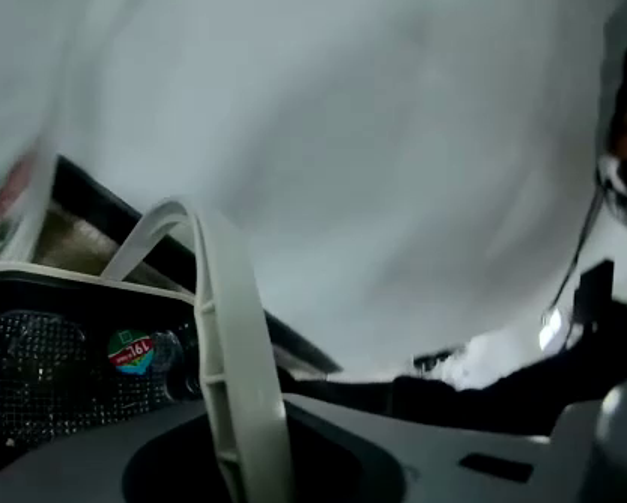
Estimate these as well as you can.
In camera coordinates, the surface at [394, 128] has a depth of 0.241 m.
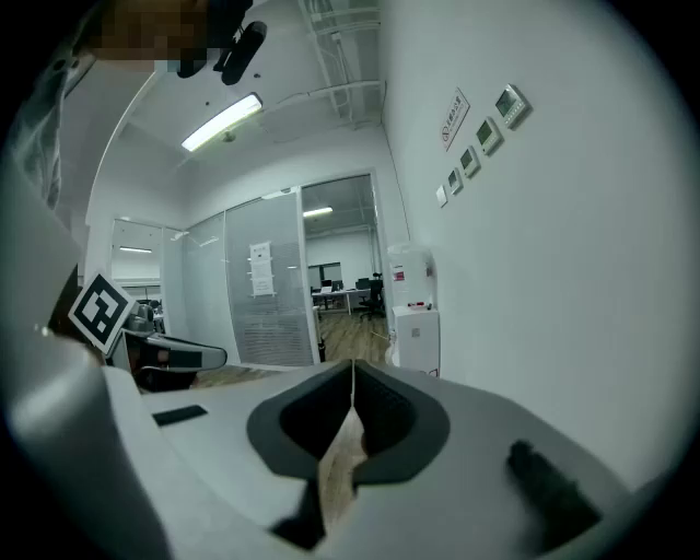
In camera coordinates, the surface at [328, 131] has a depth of 1.825 m.
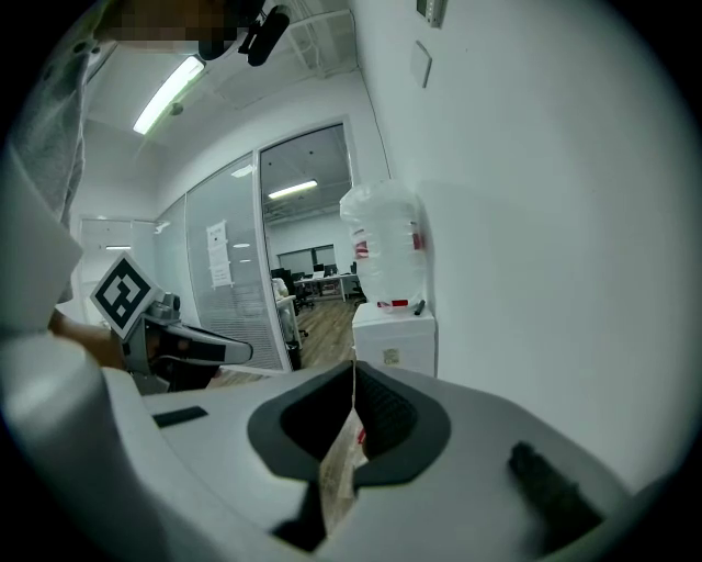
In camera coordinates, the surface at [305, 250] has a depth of 4.403 m.
